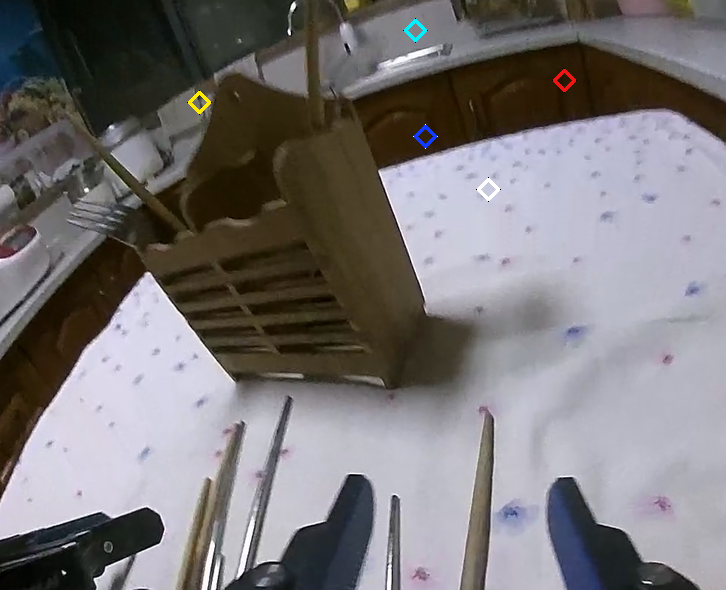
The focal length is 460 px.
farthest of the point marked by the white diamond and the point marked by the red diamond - The point marked by the red diamond
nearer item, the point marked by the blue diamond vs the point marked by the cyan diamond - The point marked by the blue diamond
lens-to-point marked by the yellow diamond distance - 179.8cm
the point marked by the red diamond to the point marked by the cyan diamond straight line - 69.3cm
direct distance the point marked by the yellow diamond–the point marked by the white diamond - 178.8cm
